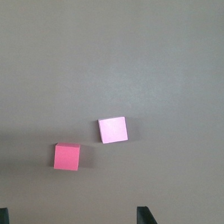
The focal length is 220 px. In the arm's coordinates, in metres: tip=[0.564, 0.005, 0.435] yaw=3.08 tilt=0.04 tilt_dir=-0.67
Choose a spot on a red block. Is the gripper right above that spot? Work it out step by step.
Red block: pixel (68, 156)
Going straight down, the gripper lands at: (87, 138)
Error right in the picture ≈ -0.049 m
Error up in the picture ≈ -0.037 m
Picture right, in the arm's axes = (cos(yaw), sin(yaw)) = (cos(3.08), sin(3.08)) = (-0.998, 0.062)
Picture up, in the arm's axes = (-sin(yaw), cos(yaw)) = (-0.062, -0.998)
Move = error right × picture right + error up × picture up = -0.049 × (-0.998, 0.062) + (-0.037) × (-0.062, -0.998) = (0.051, 0.034) m
New position = tip + move = (0.564, 0.005) + (0.051, 0.034) = (0.615, 0.039) m
Length of the move = √(0.051² + 0.034²) = 0.061 m
Lined up (within 0.02 m)? 0.061 ≥ 0.02, so no
